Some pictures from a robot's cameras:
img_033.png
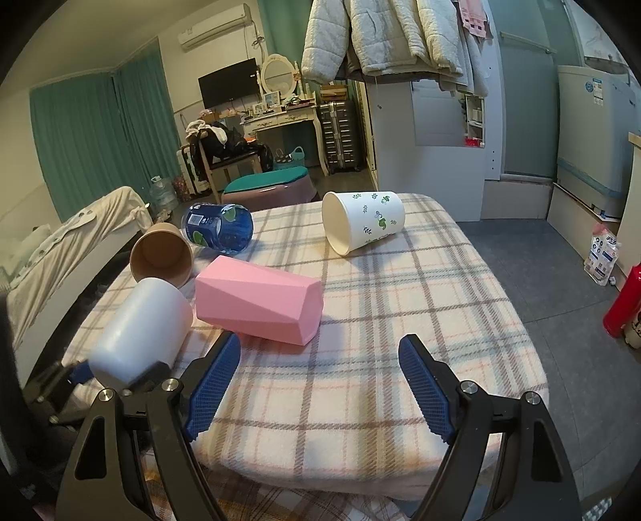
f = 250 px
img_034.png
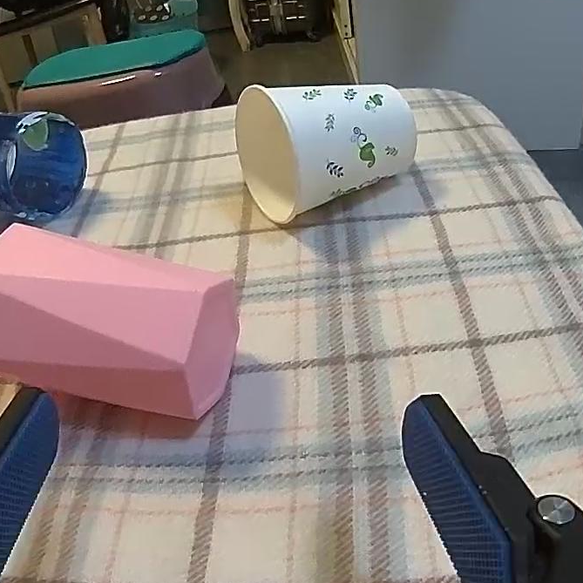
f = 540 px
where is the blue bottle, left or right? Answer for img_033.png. Left.
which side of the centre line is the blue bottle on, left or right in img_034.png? Left.
